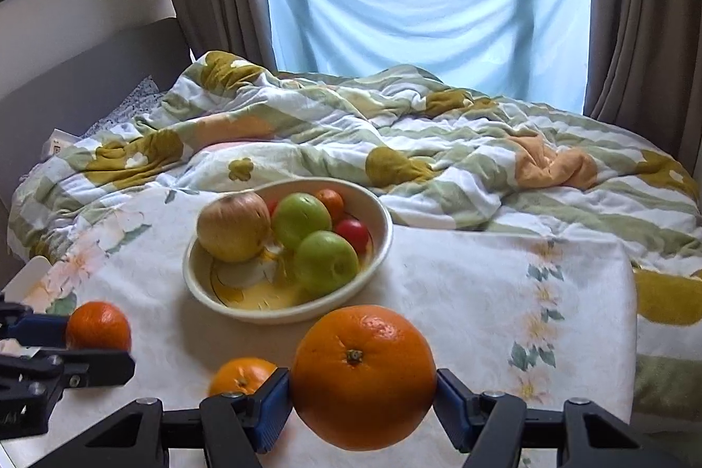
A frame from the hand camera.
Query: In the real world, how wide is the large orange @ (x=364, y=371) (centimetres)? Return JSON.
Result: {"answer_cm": 4.8}
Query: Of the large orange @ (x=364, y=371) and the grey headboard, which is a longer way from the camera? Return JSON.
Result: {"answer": "grey headboard"}
